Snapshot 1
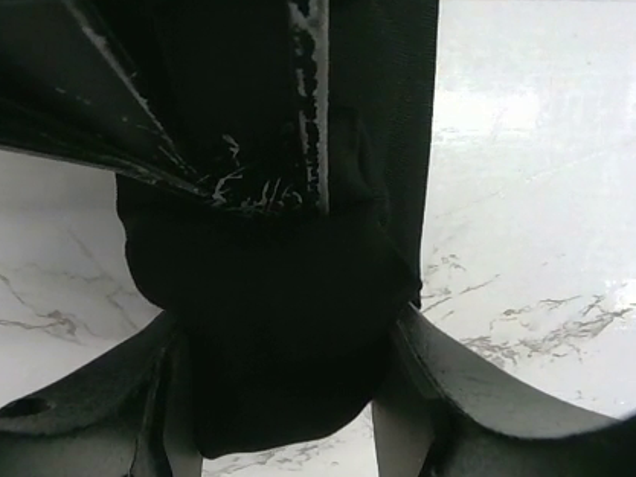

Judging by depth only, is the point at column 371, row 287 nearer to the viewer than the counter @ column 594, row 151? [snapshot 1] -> yes
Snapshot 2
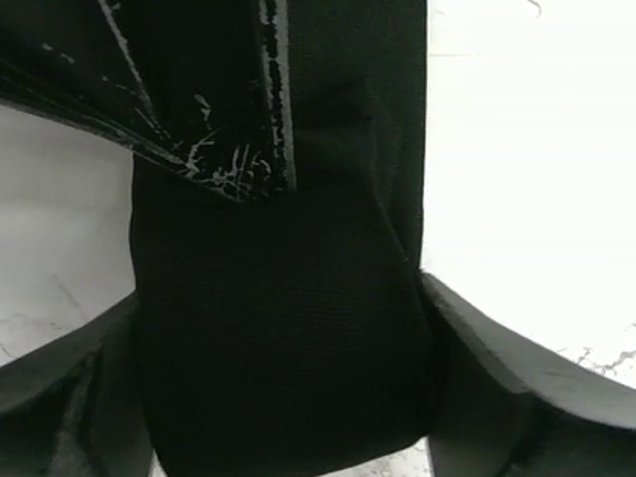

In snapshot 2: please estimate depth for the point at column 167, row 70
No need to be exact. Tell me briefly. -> It's roughly 4 inches from the lens.
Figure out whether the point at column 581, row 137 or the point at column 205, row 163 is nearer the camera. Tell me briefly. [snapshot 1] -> The point at column 205, row 163 is nearer.
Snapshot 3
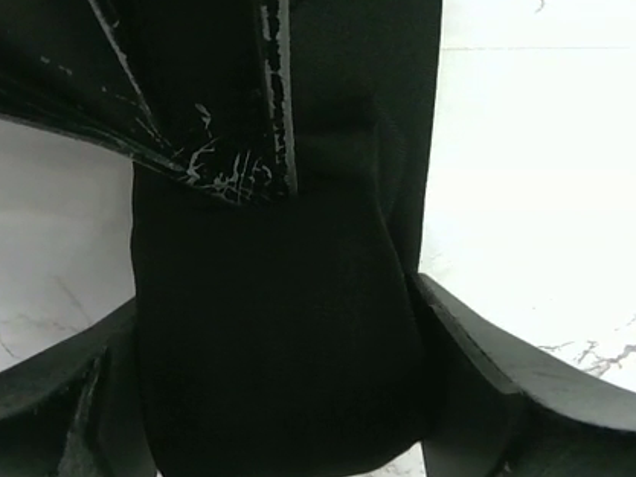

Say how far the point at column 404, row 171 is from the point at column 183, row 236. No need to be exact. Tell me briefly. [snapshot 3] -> Roughly 2 inches in a straight line.
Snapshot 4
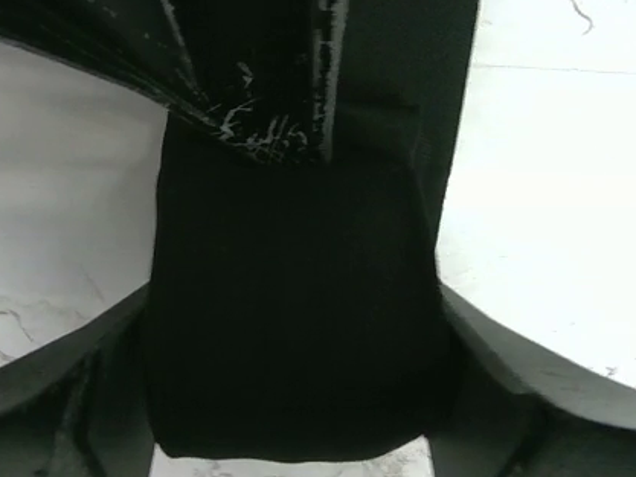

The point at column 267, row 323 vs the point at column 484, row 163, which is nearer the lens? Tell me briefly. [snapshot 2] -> the point at column 267, row 323
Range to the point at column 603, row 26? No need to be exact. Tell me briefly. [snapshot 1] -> Approximately 5 inches.
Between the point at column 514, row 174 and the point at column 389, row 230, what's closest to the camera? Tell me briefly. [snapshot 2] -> The closer one is the point at column 389, row 230.
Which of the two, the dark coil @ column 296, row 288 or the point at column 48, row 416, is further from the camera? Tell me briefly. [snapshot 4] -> Looks like the dark coil @ column 296, row 288.
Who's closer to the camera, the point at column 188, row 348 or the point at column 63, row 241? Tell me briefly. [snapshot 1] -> Closer: the point at column 188, row 348
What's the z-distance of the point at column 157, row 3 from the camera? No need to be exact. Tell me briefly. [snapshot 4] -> Maybe 3 inches.
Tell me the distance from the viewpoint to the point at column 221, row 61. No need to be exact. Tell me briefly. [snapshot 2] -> Estimated at 4 inches.
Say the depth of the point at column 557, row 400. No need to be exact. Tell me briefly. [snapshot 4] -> About 3 inches.
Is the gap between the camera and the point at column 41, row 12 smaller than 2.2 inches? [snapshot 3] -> no
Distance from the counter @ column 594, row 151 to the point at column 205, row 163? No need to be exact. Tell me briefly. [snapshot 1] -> Close to 4 inches.
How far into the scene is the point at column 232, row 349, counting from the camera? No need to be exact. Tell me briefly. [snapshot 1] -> It's about 5 inches away.
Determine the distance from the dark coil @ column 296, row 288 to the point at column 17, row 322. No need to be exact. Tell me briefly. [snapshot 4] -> Roughly 3 inches.
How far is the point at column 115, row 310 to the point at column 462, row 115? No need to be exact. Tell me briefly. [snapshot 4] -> ~4 inches
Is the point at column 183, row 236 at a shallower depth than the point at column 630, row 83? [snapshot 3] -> yes
